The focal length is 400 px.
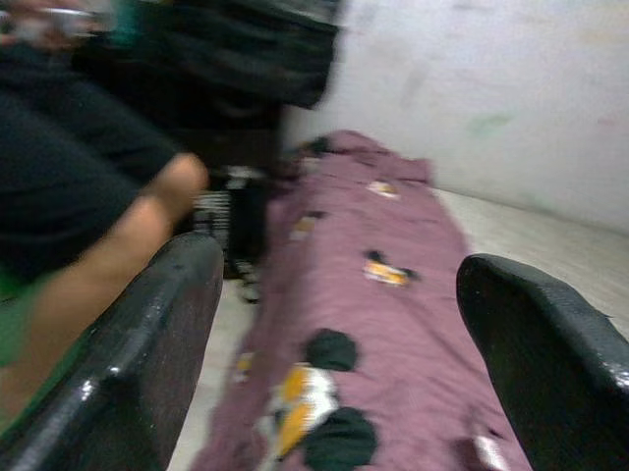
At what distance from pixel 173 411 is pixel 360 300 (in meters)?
0.66

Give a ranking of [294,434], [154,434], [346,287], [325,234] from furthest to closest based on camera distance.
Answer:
[325,234] > [346,287] > [294,434] > [154,434]

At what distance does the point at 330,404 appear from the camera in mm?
509

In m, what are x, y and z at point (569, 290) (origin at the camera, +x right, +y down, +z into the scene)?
(0.047, 0.010, 0.074)

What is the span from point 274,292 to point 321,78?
1.816 ft

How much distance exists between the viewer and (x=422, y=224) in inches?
42.08

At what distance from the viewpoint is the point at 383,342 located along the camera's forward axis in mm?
627

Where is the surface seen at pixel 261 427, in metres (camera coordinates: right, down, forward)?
(-0.086, 0.296, 0.614)

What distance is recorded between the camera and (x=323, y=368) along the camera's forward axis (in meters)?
0.57

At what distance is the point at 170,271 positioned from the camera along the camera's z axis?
7.6cm

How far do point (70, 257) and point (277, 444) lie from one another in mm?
395

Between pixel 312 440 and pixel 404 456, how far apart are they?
11.0 centimetres

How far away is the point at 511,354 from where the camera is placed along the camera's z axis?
0.08 m

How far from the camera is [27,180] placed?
1.765 ft

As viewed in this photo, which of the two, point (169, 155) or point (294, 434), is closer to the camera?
point (294, 434)

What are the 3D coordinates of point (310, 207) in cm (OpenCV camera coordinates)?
(-2.0, -7.4, 106.2)

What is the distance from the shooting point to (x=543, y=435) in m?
0.07

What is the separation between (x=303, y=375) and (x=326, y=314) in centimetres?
12.0

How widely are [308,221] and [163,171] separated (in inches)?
13.98

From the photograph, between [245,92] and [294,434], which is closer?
[294,434]

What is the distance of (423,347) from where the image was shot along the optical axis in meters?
0.64

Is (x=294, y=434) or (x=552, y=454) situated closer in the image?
(x=552, y=454)

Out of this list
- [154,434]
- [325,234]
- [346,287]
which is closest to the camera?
[154,434]
